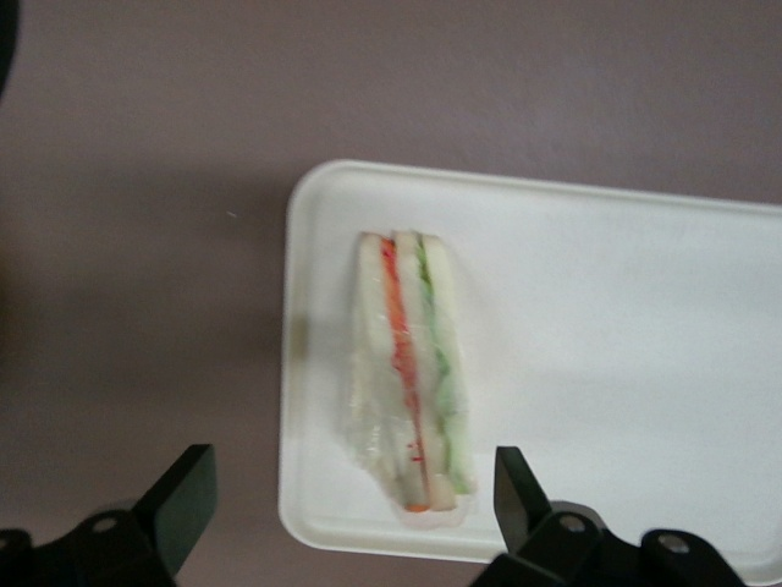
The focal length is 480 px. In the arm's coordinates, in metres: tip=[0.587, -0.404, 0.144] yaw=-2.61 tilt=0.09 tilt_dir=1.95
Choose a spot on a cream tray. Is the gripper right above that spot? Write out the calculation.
Cream tray: pixel (611, 355)
Spot straight below the gripper: (371, 363)
Gap right in the picture ≈ 0.151 m
Gap up in the picture ≈ -0.020 m
Picture right, in the arm's axes = (cos(yaw), sin(yaw)) = (cos(-2.61), sin(-2.61)) = (-0.862, -0.507)
Picture up, in the arm's axes = (-sin(yaw), cos(yaw)) = (0.507, -0.862)
Move = gap right × picture right + gap up × picture up = 0.151 × (-0.862, -0.507) + (-0.020) × (0.507, -0.862) = (-0.140, -0.059) m
New position = tip + move = (0.587, -0.404) + (-0.140, -0.059) = (0.447, -0.463) m
Length of the move = √((-0.140)² + (-0.059)²) = 0.152 m
Lined up (within 0.02 m)? 0.152 ≥ 0.02, so no
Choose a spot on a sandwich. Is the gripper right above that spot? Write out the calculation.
Sandwich: pixel (409, 367)
Spot straight below the gripper: (371, 363)
Gap right in the picture ≈ 0.019 m
Gap up in the picture ≈ 0.001 m
Picture right, in the arm's axes = (cos(yaw), sin(yaw)) = (cos(-2.61), sin(-2.61)) = (-0.862, -0.507)
Picture up, in the arm's axes = (-sin(yaw), cos(yaw)) = (0.507, -0.862)
Move = gap right × picture right + gap up × picture up = 0.019 × (-0.862, -0.507) + 0.001 × (0.507, -0.862) = (-0.016, -0.010) m
New position = tip + move = (0.587, -0.404) + (-0.016, -0.010) = (0.571, -0.414) m
Length of the move = √((-0.016)² + (-0.010)²) = 0.019 m
Lined up (within 0.02 m)? 0.019 < 0.02, so yes
